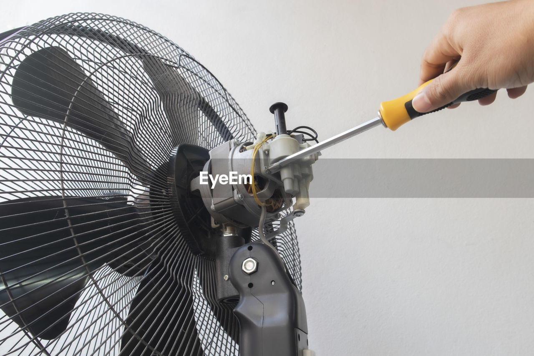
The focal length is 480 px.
sensor-to-black plastic fan stand distance ... 41.6 centimetres
camera proximity the metal screwdriver shaft vs the point at (x=148, y=156) ... the metal screwdriver shaft
the fan motor housing z-depth ... 43.7 centimetres
the point at (x=179, y=238) vs the screwdriver farther ... the point at (x=179, y=238)
further back: the wire seen at (x=253, y=170) or the point at (x=510, y=284) ... the point at (x=510, y=284)
camera range to the point at (x=426, y=304) ... 62.1 centimetres
the metal screwdriver shaft seen at (x=325, y=144) / the wire seen at (x=253, y=170) distance ... 6.9 centimetres
